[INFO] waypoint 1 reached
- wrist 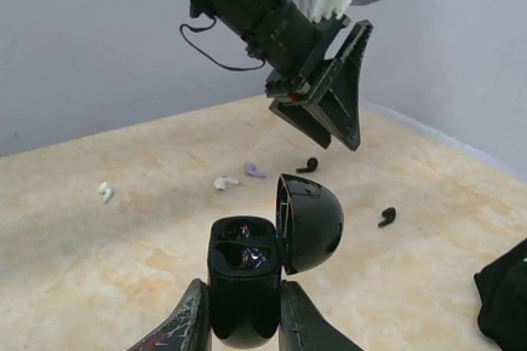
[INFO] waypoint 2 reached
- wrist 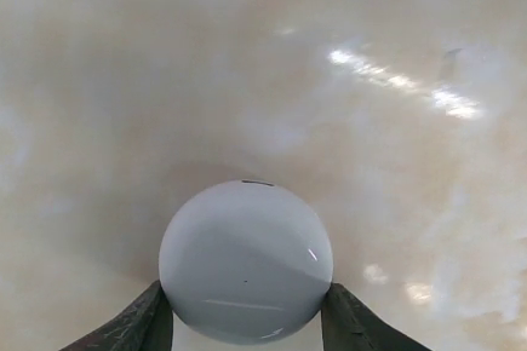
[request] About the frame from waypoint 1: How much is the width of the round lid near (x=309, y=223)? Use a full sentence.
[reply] The span of the round lid near (x=309, y=223) from edge to edge is 1.9 cm.
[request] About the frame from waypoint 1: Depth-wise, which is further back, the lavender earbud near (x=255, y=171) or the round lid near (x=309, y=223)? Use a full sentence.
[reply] Between the lavender earbud near (x=255, y=171) and the round lid near (x=309, y=223), the object deeper in the scene is the lavender earbud.
